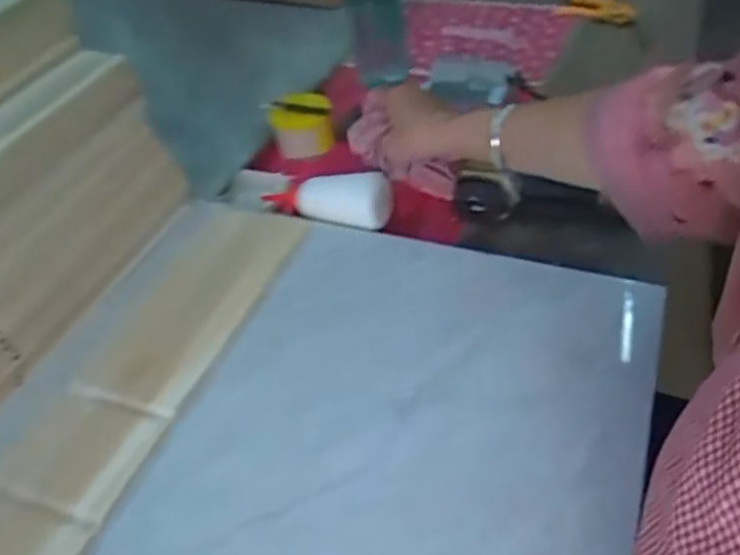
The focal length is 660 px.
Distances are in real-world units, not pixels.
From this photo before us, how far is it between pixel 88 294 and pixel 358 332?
26.9 cm

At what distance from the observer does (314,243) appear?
712mm

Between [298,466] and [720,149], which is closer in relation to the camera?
[720,149]

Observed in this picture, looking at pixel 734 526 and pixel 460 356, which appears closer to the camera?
pixel 734 526

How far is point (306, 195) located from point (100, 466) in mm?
364

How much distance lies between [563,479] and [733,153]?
0.850 ft

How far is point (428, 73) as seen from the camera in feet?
3.280

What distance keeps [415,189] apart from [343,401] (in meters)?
0.305

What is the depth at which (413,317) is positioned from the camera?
24.75 inches

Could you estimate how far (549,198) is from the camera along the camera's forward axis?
2.383ft

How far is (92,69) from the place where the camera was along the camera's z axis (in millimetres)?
644

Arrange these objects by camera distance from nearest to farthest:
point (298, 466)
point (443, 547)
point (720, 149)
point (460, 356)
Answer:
1. point (720, 149)
2. point (443, 547)
3. point (298, 466)
4. point (460, 356)

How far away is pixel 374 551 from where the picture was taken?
1.538 ft

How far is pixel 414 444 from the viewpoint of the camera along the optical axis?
52.7cm

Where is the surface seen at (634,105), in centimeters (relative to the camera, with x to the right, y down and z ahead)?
(19.0, -12.3, 47.5)

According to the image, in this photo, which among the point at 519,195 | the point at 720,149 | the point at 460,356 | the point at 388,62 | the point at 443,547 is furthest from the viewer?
the point at 388,62

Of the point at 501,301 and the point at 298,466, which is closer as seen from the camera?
the point at 298,466

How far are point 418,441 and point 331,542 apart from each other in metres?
0.104

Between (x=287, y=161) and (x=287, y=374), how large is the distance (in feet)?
1.209

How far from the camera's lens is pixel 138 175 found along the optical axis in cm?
70.7

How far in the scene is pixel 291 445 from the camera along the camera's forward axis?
532 mm

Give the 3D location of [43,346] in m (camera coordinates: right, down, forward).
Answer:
(-0.302, 0.064, 0.610)

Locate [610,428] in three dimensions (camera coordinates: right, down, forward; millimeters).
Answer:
(189, 119, 520)
